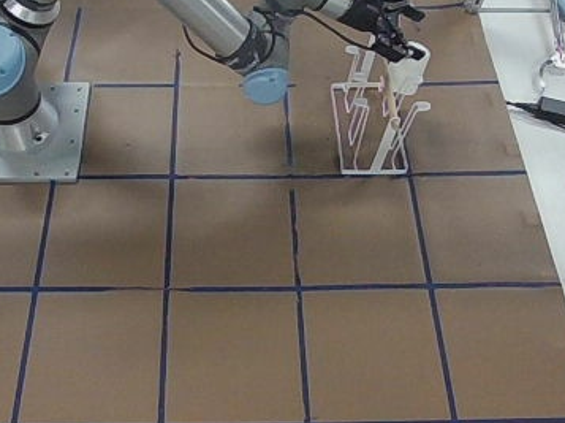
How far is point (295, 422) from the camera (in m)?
0.949
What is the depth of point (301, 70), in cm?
131.3
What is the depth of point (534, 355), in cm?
99.4
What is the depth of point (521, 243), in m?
1.098
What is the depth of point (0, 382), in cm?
98.2
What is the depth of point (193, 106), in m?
1.269
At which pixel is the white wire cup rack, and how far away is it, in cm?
(369, 141), 120.7 cm
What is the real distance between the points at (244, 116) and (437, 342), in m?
0.593
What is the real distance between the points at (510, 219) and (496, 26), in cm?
62.1
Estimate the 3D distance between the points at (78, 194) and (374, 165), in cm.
59.4
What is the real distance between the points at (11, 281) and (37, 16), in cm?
49.0
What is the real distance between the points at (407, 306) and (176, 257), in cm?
42.7
